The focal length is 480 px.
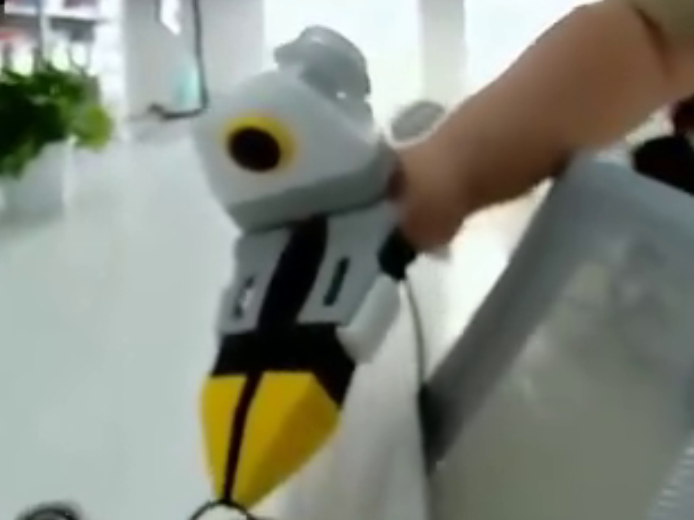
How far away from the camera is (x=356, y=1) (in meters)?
4.66

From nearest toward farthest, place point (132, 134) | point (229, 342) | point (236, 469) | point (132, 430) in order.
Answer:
point (236, 469)
point (229, 342)
point (132, 430)
point (132, 134)

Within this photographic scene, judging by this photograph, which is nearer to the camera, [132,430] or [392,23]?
[132,430]

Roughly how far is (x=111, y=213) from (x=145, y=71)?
4.51 metres

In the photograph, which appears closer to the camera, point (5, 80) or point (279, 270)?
point (279, 270)

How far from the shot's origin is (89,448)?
230 millimetres

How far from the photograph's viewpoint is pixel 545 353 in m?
0.26

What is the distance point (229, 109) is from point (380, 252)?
3.14 inches

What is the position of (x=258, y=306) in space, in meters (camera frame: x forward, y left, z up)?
(0.191, 0.035, -0.019)

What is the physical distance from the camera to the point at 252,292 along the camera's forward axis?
0.650 feet

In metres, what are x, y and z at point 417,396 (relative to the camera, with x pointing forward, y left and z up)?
(0.313, -0.049, -0.089)

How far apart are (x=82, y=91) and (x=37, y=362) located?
594 millimetres

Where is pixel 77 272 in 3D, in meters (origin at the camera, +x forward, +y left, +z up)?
(0.479, 0.296, -0.003)

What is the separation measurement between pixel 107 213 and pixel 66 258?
0.21 metres

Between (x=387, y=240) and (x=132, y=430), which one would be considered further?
(x=132, y=430)

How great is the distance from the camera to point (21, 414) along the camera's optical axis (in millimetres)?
247

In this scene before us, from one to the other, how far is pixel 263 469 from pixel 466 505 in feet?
0.60

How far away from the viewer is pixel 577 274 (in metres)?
0.25

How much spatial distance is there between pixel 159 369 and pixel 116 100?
4481 millimetres

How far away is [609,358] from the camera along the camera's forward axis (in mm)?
221

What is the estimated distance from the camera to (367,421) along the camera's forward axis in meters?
0.28

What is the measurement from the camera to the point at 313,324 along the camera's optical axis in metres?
0.17

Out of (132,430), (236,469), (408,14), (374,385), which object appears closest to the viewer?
(236,469)
